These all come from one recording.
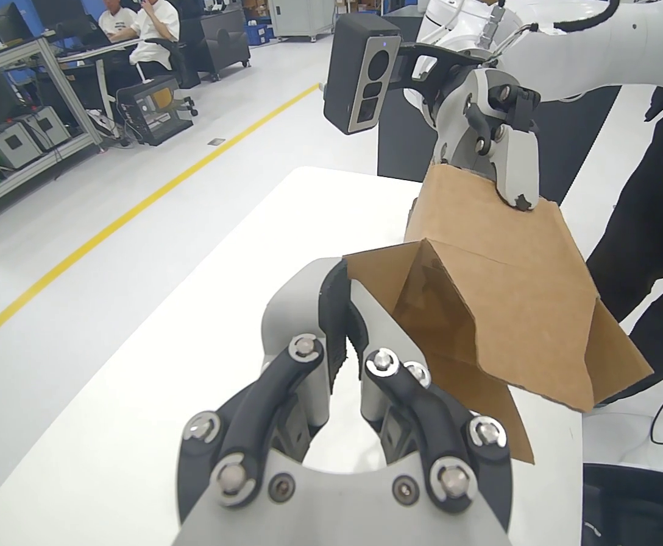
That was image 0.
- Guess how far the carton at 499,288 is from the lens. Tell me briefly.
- Roughly 0.12 meters.
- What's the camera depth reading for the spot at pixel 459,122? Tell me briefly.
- Looks like 0.21 meters.
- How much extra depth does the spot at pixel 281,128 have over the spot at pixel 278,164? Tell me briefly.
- That's about 0.43 meters.
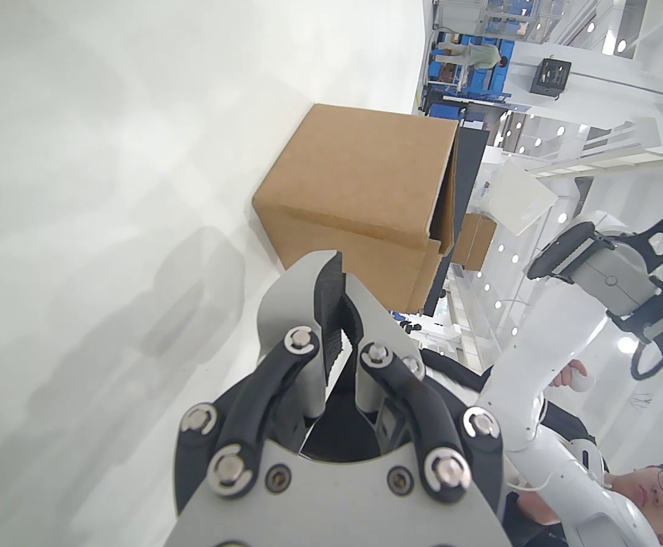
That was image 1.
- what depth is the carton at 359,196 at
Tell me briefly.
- It's about 0.13 meters away.
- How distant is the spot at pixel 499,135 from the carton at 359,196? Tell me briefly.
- Looks like 7.80 meters.
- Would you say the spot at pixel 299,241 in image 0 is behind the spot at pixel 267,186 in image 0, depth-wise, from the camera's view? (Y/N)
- N
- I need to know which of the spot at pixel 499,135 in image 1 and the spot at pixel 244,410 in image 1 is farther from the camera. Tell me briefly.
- My answer is the spot at pixel 499,135 in image 1.
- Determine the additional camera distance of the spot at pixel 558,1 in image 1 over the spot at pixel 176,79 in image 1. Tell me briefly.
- Depth difference is 4.00 meters.
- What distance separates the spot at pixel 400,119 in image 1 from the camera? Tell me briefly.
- Maybe 0.15 meters.
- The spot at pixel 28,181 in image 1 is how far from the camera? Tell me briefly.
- Roughly 0.06 meters.
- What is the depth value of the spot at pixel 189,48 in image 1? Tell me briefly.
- 0.08 meters from the camera.
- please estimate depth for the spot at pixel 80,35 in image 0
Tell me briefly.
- Looks like 2.13 meters.
